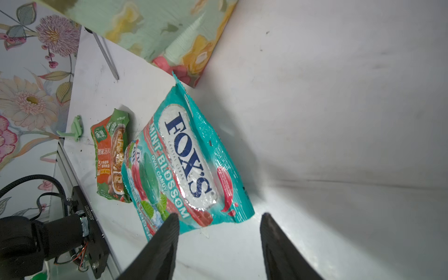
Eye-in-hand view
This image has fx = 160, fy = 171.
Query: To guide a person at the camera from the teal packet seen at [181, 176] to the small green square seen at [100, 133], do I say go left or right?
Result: left
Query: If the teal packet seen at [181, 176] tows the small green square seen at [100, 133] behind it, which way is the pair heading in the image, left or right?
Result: right
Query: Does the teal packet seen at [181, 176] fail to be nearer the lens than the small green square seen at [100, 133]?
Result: no
